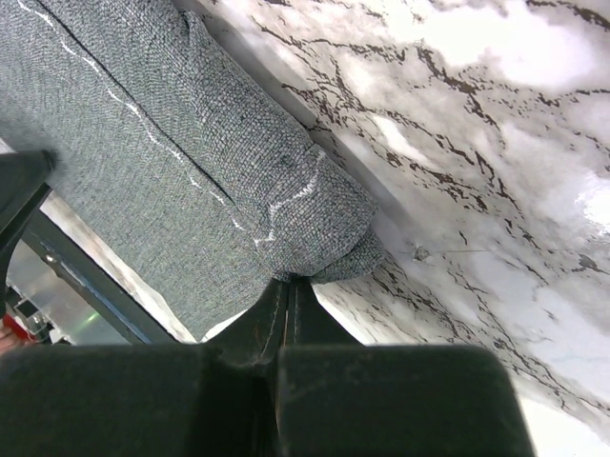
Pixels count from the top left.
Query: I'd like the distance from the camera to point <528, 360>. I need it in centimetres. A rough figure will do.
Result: 12 centimetres
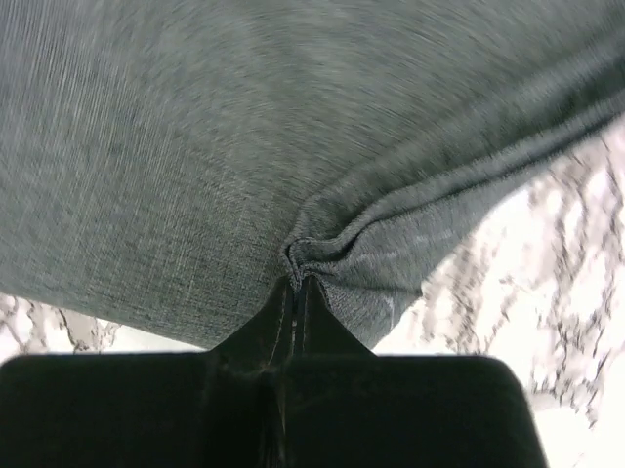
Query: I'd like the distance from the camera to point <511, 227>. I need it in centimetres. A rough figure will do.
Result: 17 centimetres
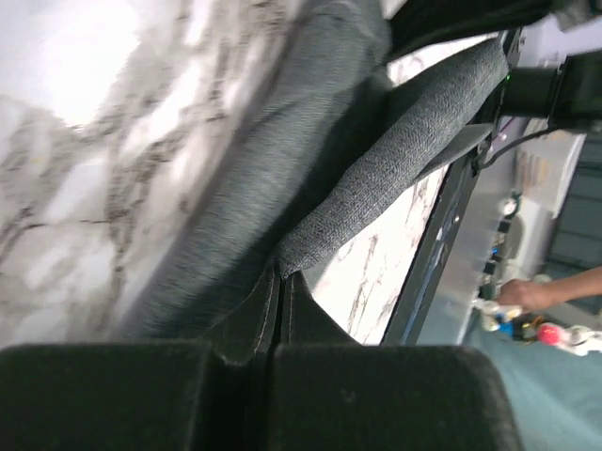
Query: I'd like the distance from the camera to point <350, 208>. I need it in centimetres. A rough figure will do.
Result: 13 centimetres
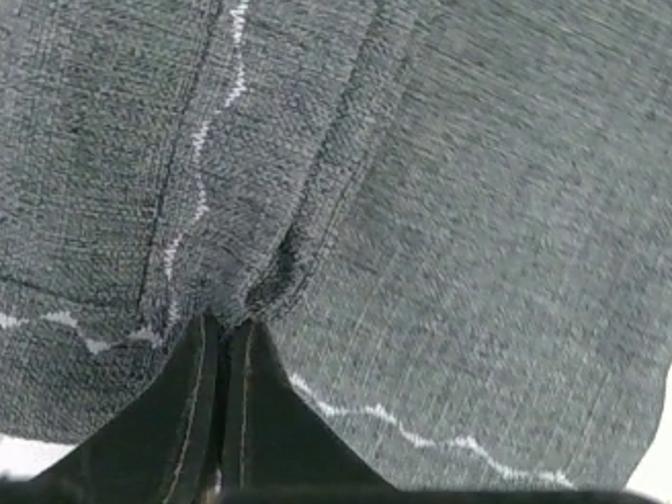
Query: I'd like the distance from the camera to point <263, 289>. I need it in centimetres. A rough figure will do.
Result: 15 centimetres
